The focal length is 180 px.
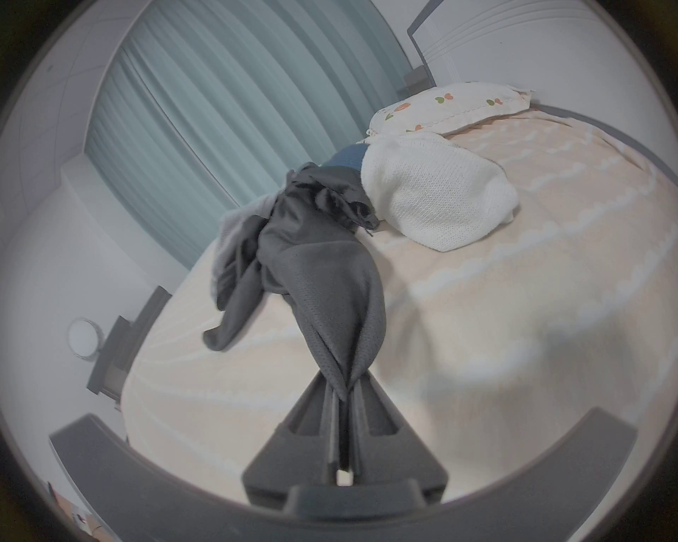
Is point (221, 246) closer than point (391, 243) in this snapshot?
No

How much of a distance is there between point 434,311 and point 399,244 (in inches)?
3.54

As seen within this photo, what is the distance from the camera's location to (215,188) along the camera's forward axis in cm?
137.5

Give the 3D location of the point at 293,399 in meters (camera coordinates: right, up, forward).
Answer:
(-0.039, -0.111, 0.137)

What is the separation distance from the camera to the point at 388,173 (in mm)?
148

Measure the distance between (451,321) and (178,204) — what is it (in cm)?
235.7

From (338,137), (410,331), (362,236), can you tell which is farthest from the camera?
(338,137)

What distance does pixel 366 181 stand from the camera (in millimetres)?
157

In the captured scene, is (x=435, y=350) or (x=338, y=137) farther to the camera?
(x=338, y=137)

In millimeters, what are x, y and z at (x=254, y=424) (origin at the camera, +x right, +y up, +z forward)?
(-82, -148, 135)

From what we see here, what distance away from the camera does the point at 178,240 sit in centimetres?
185.3

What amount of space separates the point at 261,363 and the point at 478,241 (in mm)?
255

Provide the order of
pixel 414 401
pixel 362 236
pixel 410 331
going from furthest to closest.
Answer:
1. pixel 362 236
2. pixel 410 331
3. pixel 414 401

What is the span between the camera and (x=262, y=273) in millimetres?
258

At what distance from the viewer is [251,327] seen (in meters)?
0.240

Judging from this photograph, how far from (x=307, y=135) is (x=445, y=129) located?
3.597 feet

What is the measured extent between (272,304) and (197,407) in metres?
0.199

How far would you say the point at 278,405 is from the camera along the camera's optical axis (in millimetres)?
138

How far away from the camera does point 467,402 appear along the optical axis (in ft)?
0.253

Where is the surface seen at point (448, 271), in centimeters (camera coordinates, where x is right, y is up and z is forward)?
(9.3, 0.0, 14.0)

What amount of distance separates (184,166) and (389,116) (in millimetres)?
1821

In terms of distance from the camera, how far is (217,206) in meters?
1.513

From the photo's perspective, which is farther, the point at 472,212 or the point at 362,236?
the point at 362,236
